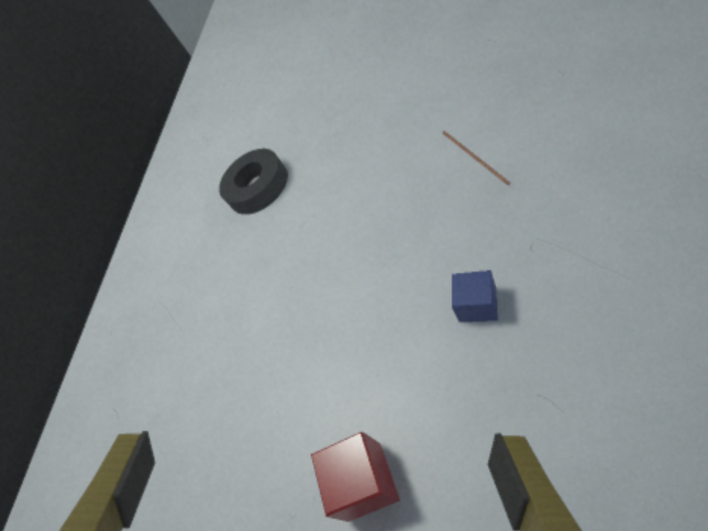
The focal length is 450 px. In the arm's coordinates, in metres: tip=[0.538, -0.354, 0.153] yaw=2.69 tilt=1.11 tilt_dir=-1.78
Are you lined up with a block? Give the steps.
Block: pixel (473, 296)
Where the gripper would land, going straight down: (442, 506)
Offset right in the image ≈ 0.039 m
Offset up in the image ≈ 0.107 m
Image right, in the arm's axes = (cos(yaw), sin(yaw)) = (cos(2.69), sin(2.69)) = (-0.900, 0.436)
Image up, in the arm's axes = (-sin(yaw), cos(yaw)) = (-0.436, -0.900)
Move = offset right × image right + offset up × image up = 0.039 × (-0.900, 0.436) + 0.107 × (-0.436, -0.900) = (-0.082, -0.079) m
Goal = tip + move = (0.538, -0.354) + (-0.082, -0.079) = (0.456, -0.433) m
Distance to move = √((-0.082)² + (-0.079)²) = 0.114 m
Lined up (within 0.02 m)? 0.114 ≥ 0.02, so no
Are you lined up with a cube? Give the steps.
Cube: pixel (354, 478)
Where the gripper would land, going straight down: (442, 506)
Offset right in the image ≈ -0.037 m
Offset up in the image ≈ 0.011 m
Image right, in the arm's axes = (cos(yaw), sin(yaw)) = (cos(2.69), sin(2.69)) = (-0.900, 0.436)
Image up, in the arm's axes = (-sin(yaw), cos(yaw)) = (-0.436, -0.900)
Move = offset right × image right + offset up × image up = -0.037 × (-0.900, 0.436) + 0.011 × (-0.436, -0.900) = (0.029, -0.026) m
Goal = tip + move = (0.538, -0.354) + (0.029, -0.026) = (0.567, -0.380) m
Distance to move = √(0.029² + (-0.026)²) = 0.039 m
Lined up (within 0.02 m)? 0.039 ≥ 0.02, so no
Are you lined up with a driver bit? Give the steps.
Driver bit: pixel (476, 158)
Where the gripper would land, going straight down: (442, 506)
Offset right in the image ≈ 0.060 m
Offset up in the image ≈ 0.235 m
Image right, in the arm's axes = (cos(yaw), sin(yaw)) = (cos(2.69), sin(2.69)) = (-0.900, 0.436)
Image up, in the arm's axes = (-sin(yaw), cos(yaw)) = (-0.436, -0.900)
Move = offset right × image right + offset up × image up = 0.060 × (-0.900, 0.436) + 0.235 × (-0.436, -0.900) = (-0.156, -0.185) m
Goal = tip + move = (0.538, -0.354) + (-0.156, -0.185) = (0.382, -0.539) m
Distance to move = √((-0.156)² + (-0.185)²) = 0.242 m
Lined up (within 0.02 m)? 0.242 ≥ 0.02, so no
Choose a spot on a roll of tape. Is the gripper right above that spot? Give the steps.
Roll of tape: pixel (246, 175)
Where the gripper would land, going straight down: (442, 506)
Offset right in the image ≈ -0.153 m
Offset up in the image ≈ 0.302 m
Image right, in the arm's axes = (cos(yaw), sin(yaw)) = (cos(2.69), sin(2.69)) = (-0.900, 0.436)
Image up, in the arm's axes = (-sin(yaw), cos(yaw)) = (-0.436, -0.900)
Move = offset right × image right + offset up × image up = -0.153 × (-0.900, 0.436) + 0.302 × (-0.436, -0.900) = (0.006, -0.339) m
Goal = tip + move = (0.538, -0.354) + (0.006, -0.339) = (0.544, -0.693) m
Distance to move = √(0.006² + (-0.339)²) = 0.339 m
Lined up (within 0.02 m)? 0.339 ≥ 0.02, so no
